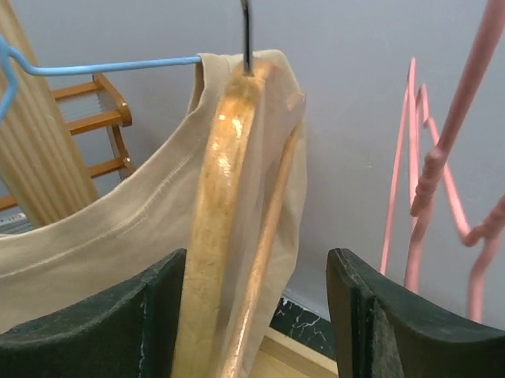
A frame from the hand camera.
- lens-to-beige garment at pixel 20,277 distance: 8.7 inches
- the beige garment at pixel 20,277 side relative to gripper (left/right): left
